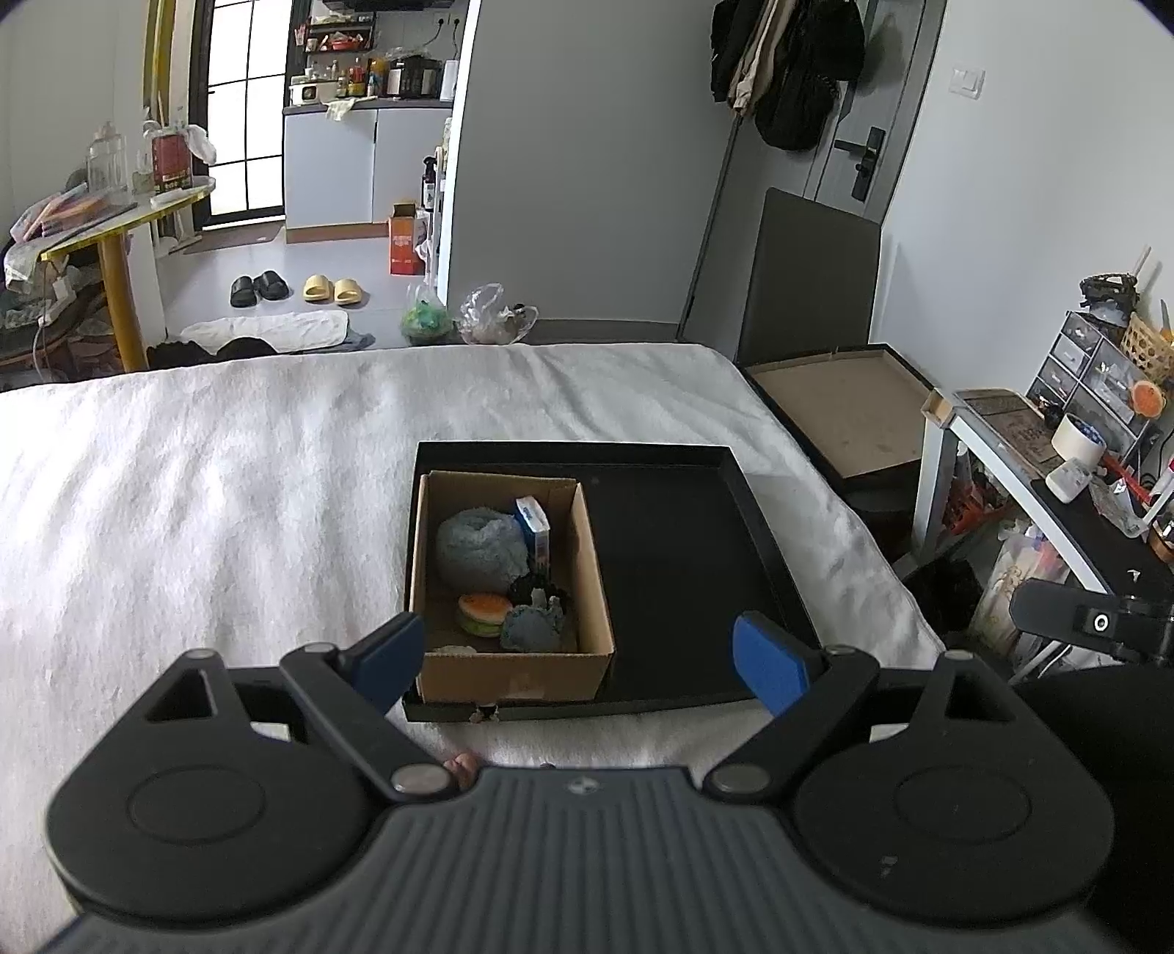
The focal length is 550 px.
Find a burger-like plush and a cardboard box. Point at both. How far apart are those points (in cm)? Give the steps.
Burger-like plush: pixel (478, 610), depth: about 45.5 cm
Cardboard box: pixel (486, 677), depth: about 37.9 cm
Offset across the image: about 3.8 cm
Depth offset = 45.5 - 37.9 = 7.6 cm
Straight-line distance = sqrt(offset across the image^2 + depth offset^2) = sqrt(3.8^2 + 7.6^2) = 8.5 cm
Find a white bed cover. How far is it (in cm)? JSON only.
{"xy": [230, 508], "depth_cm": 54.8}
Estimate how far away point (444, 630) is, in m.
0.470
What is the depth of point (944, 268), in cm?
91.3
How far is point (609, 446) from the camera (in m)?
0.683
